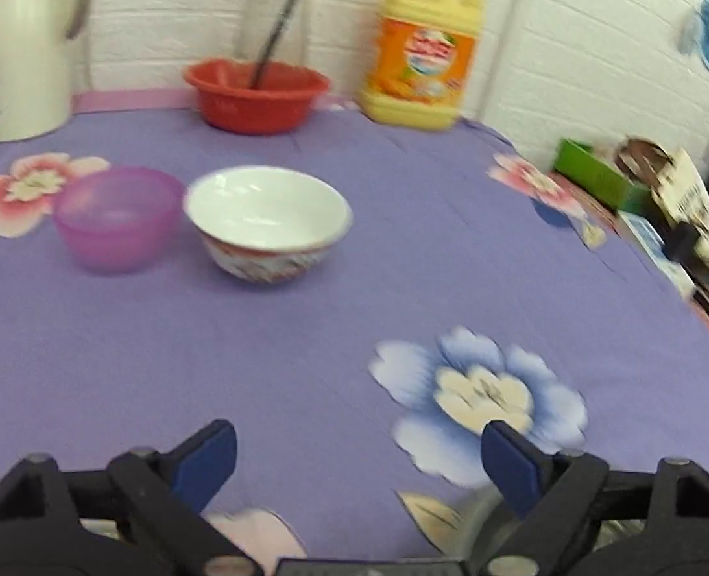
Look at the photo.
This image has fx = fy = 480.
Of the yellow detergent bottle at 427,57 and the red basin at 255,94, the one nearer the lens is the red basin.
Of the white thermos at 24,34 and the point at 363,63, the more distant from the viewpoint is the point at 363,63.
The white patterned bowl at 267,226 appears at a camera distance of 366 mm.
